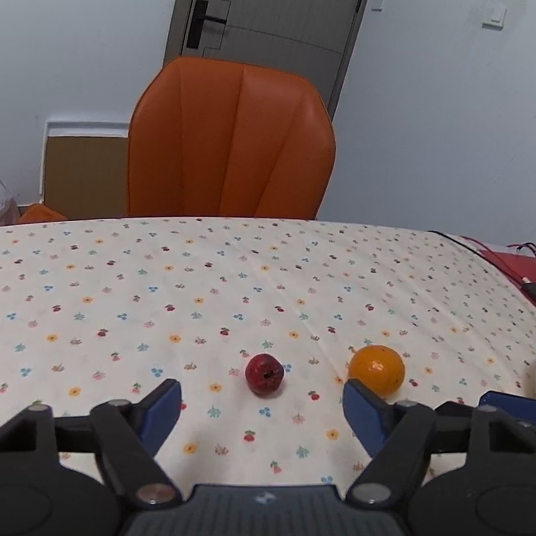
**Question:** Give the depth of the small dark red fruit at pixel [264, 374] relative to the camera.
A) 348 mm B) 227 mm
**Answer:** B)

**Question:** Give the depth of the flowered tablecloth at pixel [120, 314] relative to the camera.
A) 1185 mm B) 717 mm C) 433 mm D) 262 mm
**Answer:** D)

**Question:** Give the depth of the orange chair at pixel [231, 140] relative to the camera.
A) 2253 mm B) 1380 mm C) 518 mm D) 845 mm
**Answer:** D)

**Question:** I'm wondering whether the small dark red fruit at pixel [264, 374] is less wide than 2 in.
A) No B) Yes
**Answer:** B)

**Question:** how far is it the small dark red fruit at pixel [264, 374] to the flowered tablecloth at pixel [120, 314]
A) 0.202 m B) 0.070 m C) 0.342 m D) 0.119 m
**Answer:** D)

